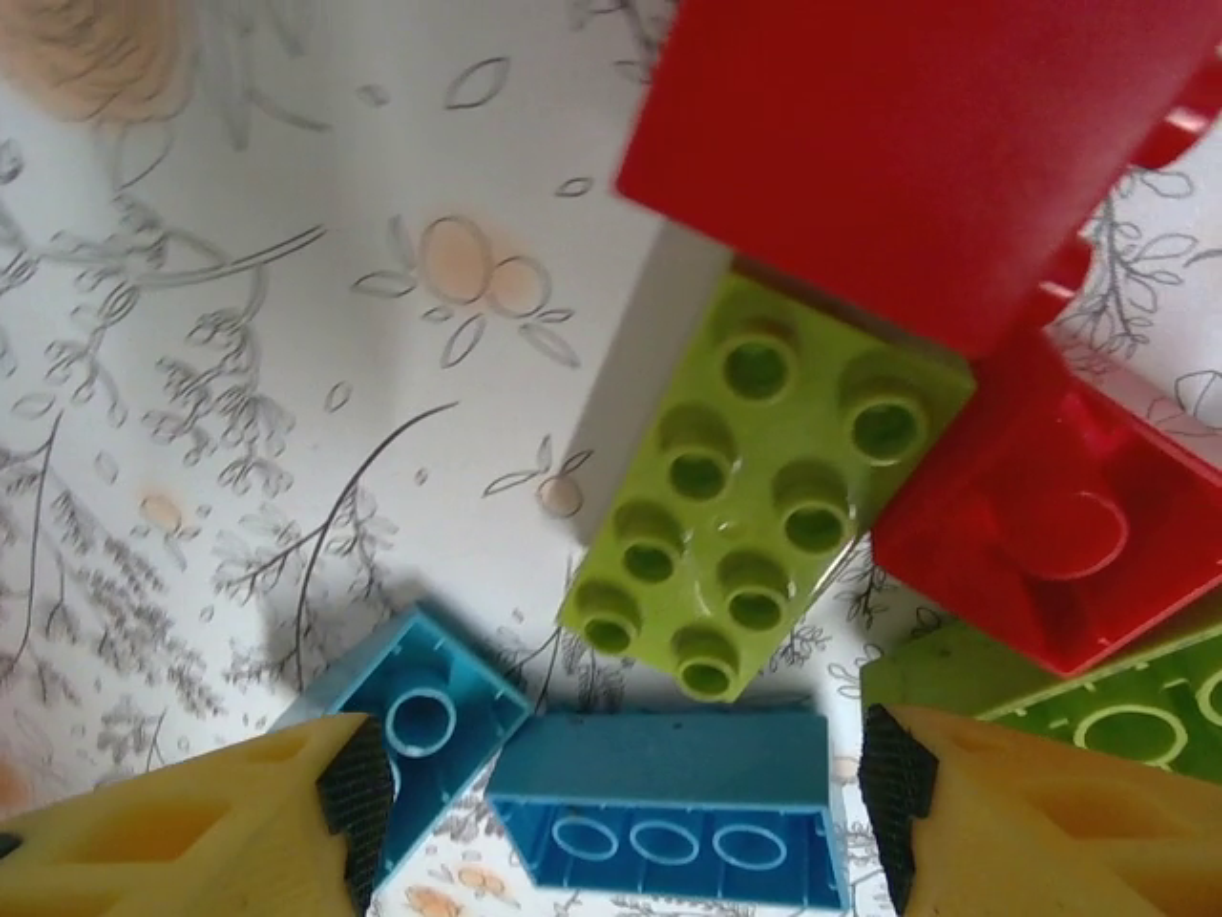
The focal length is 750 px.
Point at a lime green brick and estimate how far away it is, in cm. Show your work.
Pixel: (791, 425)
Opposite edges: (643, 438), (851, 542)
Size in the image = sqrt((851 - 643)^2 + (542 - 438)^2) = 233 px
Real size ≈ 2.9 cm
Distance from the camera = focal length * real size / size in the image = 750 * 2.9 / 233 = 9.3 cm
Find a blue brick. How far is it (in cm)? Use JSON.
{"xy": [701, 803], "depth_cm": 12.5}
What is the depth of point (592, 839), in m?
0.145
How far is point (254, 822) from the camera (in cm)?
6.4
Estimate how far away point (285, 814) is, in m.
0.067
